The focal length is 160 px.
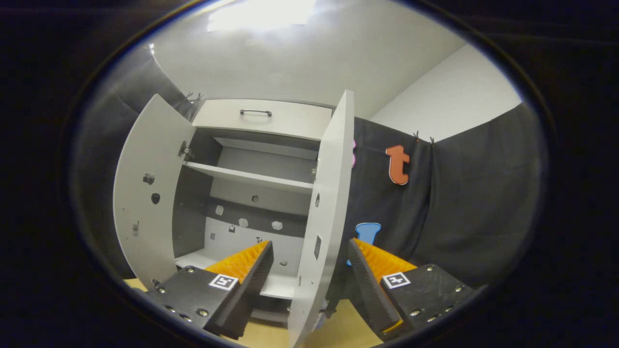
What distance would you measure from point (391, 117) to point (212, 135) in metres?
2.077

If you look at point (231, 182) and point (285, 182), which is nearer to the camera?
point (285, 182)

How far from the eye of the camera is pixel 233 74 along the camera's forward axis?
155.4 centimetres

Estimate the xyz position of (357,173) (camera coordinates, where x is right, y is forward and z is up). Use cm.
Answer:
(23.9, 76.1, 2.2)

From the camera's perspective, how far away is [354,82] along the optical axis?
1.663 metres

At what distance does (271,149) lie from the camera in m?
0.639

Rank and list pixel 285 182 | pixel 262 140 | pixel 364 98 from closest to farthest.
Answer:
1. pixel 285 182
2. pixel 262 140
3. pixel 364 98

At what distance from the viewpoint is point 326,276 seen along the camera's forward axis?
0.152 metres

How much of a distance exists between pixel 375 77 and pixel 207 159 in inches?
82.36

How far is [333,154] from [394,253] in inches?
31.33

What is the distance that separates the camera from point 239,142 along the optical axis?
0.599 m

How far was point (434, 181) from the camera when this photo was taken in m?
0.724

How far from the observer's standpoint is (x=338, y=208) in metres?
0.172

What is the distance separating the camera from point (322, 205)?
242mm

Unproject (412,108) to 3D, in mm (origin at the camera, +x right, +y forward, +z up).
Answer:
(1195, 1359, 909)

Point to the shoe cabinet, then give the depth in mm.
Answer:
(263, 118), 453 mm

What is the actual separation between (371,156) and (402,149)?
0.234 m
